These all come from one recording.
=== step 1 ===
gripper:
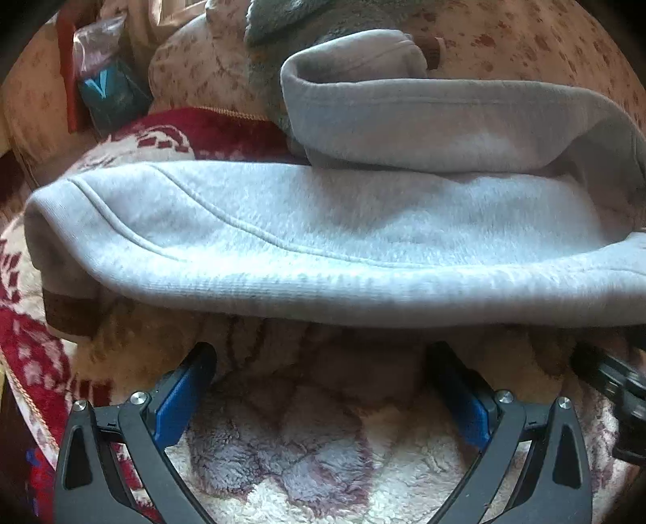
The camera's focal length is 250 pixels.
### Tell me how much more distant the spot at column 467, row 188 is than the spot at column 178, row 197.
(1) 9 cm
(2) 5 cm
(2) 5 cm

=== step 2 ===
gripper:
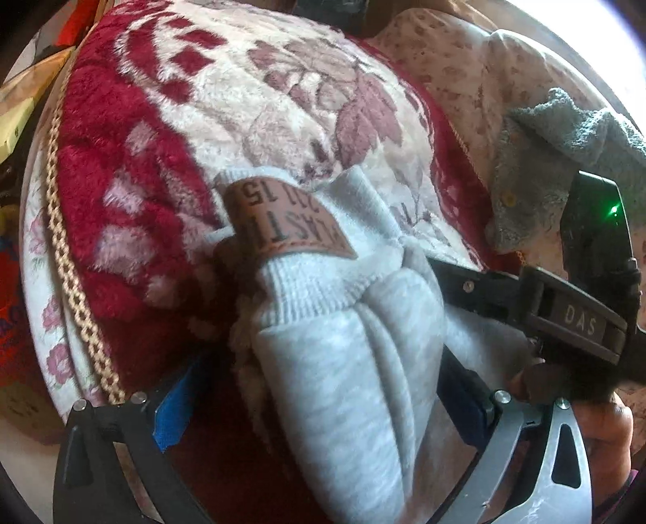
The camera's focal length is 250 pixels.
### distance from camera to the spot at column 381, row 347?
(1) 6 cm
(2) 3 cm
(1) 6 cm

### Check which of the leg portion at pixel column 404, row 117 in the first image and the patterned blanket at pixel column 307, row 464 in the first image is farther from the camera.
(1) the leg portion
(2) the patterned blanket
(1) the leg portion

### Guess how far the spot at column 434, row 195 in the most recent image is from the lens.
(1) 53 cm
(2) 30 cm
(2) 30 cm

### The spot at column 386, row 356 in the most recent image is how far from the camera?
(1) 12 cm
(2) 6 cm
(2) 6 cm

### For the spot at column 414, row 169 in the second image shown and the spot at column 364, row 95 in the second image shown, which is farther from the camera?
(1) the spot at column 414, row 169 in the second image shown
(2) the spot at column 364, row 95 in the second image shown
(1) the spot at column 414, row 169 in the second image shown

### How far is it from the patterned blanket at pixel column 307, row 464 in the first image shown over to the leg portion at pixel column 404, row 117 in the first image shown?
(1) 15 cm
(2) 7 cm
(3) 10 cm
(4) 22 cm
(4) 22 cm

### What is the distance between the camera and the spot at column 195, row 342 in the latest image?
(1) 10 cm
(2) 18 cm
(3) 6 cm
(1) 10 cm

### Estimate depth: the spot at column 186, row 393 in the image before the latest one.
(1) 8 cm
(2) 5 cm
(1) 8 cm

